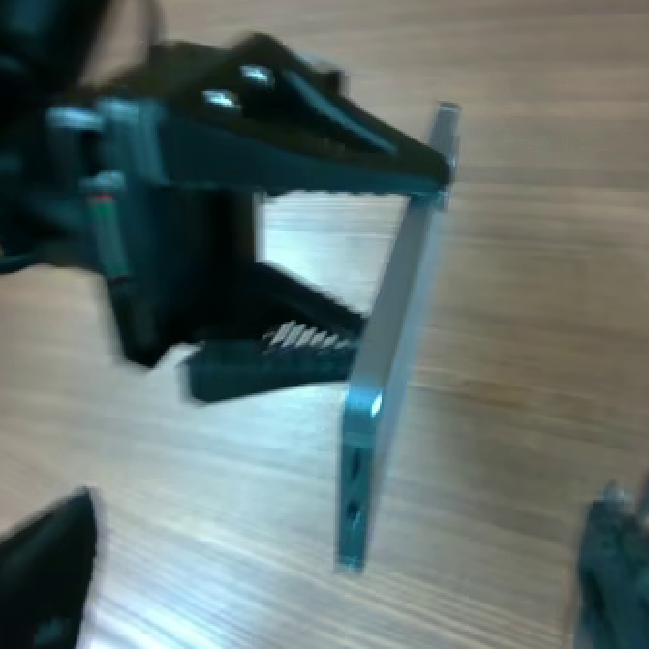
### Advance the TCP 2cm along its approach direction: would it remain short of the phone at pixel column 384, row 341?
yep

